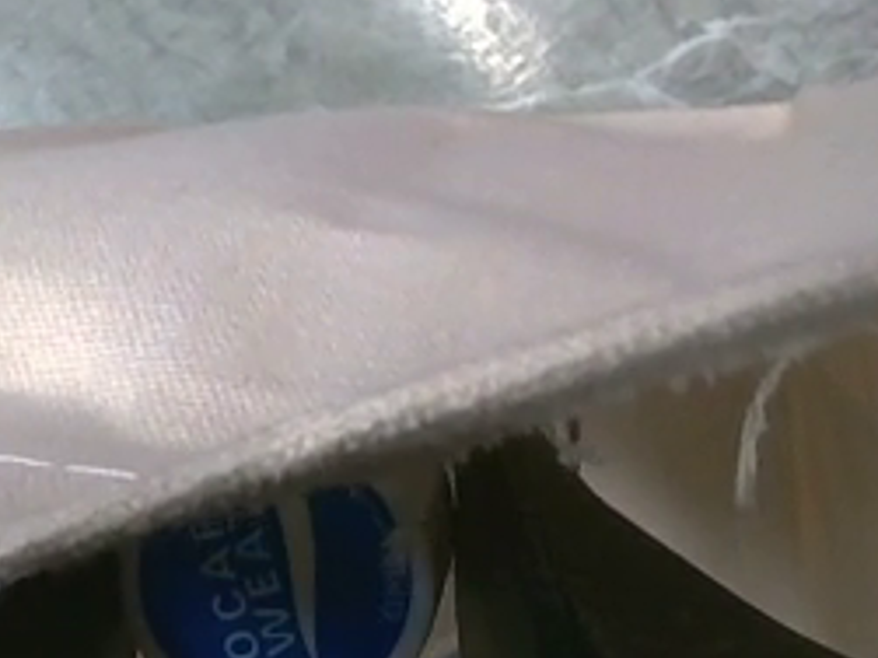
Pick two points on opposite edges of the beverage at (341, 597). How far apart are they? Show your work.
Real size ≈ 2.8 cm
Endpoints: (147, 653), (447, 568)
Apparent size = √((447 − 147)² + (653 − 568)²) = 312 px
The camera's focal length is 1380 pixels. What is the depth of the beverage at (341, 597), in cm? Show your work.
Depth = focal length × real size / apparent size = 1380 × 2.8 / 312 = 12.4 cm
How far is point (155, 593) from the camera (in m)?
0.12
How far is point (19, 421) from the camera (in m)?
0.12
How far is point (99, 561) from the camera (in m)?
0.12
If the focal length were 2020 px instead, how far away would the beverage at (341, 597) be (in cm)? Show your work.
Depth = focal length × real size / apparent size = 2020 × 2.8 / 312 = 18.1 cm
